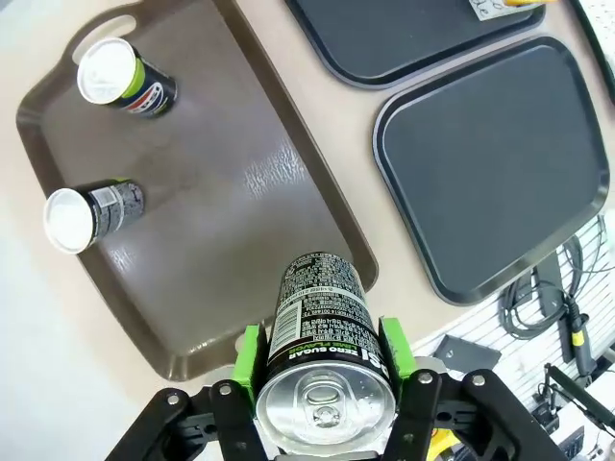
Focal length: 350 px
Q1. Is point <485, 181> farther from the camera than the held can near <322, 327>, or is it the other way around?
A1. Point <485, 181>, by depth.

